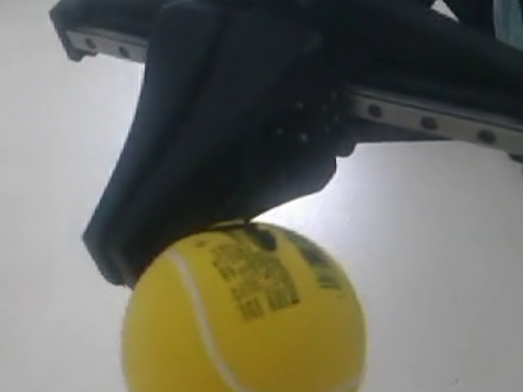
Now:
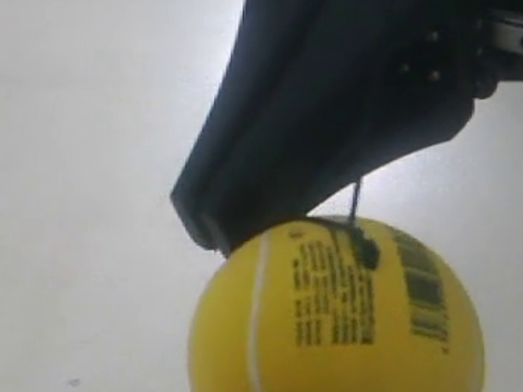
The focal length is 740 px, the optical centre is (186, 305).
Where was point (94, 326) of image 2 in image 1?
[22, 387]
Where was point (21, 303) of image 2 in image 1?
out of view
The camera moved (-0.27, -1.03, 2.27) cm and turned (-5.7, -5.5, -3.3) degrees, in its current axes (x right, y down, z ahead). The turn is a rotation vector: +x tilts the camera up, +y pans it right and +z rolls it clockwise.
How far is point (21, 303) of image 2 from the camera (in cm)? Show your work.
Match in image 1: out of view, so can't triangulate
Estimated depth ≈ 35.8 cm
